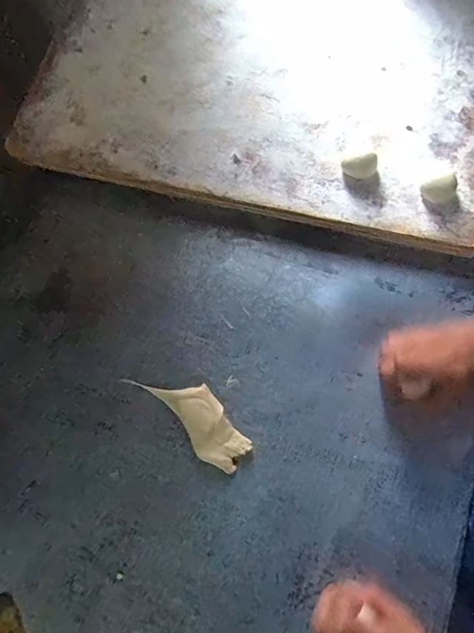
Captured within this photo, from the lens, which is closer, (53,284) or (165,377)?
(165,377)

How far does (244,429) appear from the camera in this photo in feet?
1.534

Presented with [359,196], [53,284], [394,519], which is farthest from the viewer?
[53,284]

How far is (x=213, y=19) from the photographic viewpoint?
23.47 inches

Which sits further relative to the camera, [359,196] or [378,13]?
[378,13]

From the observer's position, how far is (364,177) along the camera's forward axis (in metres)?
0.491

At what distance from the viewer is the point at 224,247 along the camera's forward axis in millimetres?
525

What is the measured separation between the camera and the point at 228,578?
1.443 ft

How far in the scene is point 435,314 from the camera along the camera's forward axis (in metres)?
0.481

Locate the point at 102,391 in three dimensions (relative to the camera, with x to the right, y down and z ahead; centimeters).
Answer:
(-15.2, 8.5, 49.5)

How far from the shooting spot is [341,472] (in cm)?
45.4

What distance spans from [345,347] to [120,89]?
1.503ft

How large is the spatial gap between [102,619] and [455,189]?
596 millimetres

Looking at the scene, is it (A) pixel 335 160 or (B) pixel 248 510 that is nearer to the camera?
(B) pixel 248 510

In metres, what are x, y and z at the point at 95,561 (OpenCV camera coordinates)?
(-0.142, 0.248, 0.448)

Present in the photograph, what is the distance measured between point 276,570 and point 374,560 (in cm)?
9.9

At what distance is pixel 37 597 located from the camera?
445 millimetres

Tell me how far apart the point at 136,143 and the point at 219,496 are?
0.439 meters

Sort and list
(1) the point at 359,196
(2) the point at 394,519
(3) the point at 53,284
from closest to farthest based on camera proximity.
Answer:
1. (2) the point at 394,519
2. (1) the point at 359,196
3. (3) the point at 53,284

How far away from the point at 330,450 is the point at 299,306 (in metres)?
0.166

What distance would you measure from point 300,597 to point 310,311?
296 mm

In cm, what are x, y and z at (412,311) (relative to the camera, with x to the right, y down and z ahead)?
(20.9, -0.6, 48.5)

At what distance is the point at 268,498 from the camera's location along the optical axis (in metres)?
0.451
